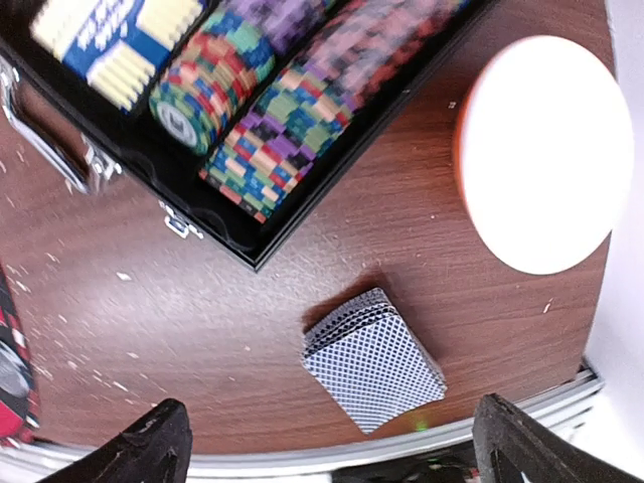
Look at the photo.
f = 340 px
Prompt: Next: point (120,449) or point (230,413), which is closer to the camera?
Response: point (120,449)

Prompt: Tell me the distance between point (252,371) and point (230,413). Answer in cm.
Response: 4.9

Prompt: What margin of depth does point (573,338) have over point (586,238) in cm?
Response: 9.7

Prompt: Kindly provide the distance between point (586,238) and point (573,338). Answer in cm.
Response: 15.6

